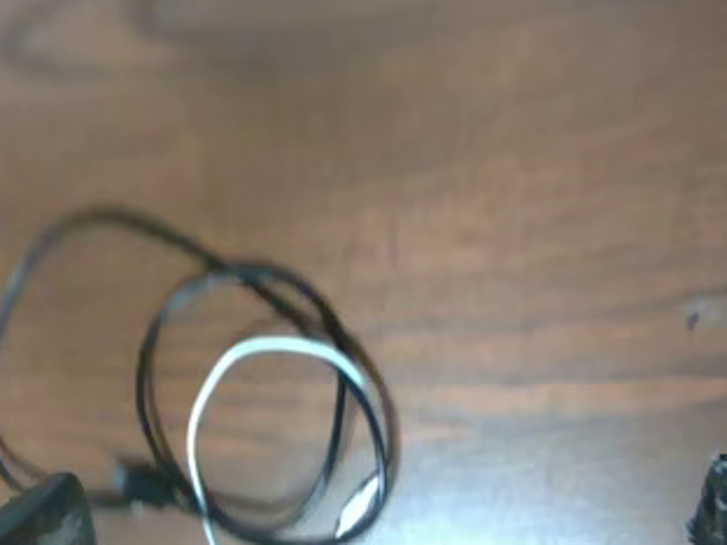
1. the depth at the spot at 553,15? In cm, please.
35.7 centimetres
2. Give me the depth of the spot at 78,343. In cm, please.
42.8 centimetres
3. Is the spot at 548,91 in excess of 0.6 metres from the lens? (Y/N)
N
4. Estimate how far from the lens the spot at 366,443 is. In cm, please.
37.6 centimetres
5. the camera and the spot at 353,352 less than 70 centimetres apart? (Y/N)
Y
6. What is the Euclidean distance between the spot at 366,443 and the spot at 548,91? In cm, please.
19.2 centimetres
